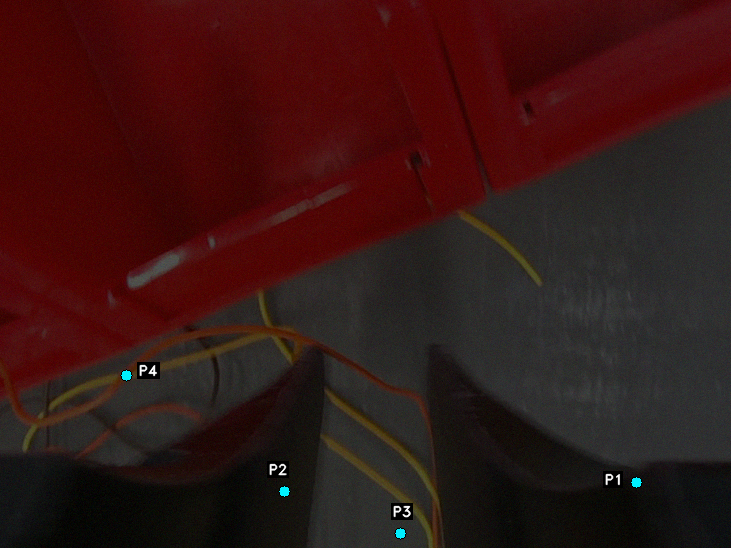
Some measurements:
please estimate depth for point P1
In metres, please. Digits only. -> 0.032
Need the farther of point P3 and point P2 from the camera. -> point P3
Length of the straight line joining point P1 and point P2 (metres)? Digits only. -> 0.059
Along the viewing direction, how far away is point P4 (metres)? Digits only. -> 0.212
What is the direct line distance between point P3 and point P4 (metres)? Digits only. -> 0.124
